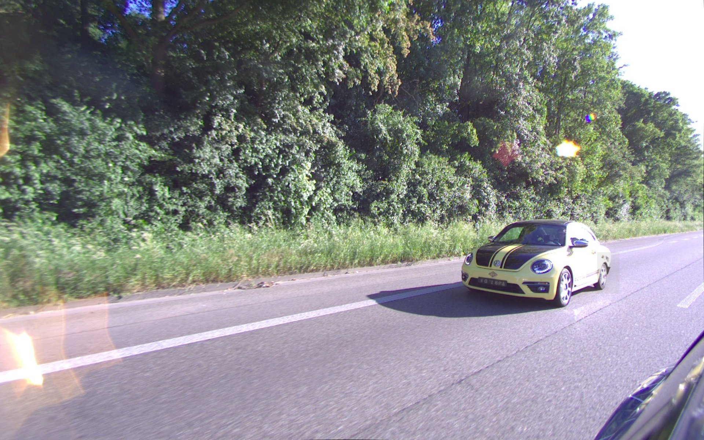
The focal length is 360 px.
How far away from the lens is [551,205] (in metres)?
26.0

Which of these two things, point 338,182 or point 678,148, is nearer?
point 338,182

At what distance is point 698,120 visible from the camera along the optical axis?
55.0m

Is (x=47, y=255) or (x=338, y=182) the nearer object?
(x=47, y=255)

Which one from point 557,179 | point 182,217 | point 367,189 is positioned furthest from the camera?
point 557,179

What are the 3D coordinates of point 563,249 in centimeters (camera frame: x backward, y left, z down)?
(-660, -392, 58)

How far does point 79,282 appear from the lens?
6299 mm

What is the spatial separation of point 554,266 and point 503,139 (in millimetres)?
17927

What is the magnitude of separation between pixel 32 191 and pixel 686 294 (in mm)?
13888

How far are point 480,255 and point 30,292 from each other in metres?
7.92

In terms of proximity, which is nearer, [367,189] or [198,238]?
[198,238]

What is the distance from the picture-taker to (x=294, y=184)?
12.5m

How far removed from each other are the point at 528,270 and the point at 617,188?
4444 cm

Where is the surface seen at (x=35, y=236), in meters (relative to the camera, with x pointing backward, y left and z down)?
(-7.21, 6.19, 0.40)

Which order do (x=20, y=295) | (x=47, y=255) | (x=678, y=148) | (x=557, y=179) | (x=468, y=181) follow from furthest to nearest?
(x=678, y=148), (x=557, y=179), (x=468, y=181), (x=47, y=255), (x=20, y=295)

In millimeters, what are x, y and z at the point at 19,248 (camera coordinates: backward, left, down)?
(-6030, 5436, 513)

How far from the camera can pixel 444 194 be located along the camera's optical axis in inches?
703

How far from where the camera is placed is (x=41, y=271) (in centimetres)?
609

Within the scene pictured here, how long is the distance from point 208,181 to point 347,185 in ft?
18.6

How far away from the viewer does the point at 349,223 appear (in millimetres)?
14507

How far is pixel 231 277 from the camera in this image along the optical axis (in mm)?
8009

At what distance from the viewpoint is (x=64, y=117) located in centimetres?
828

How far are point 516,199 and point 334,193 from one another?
46.8 ft
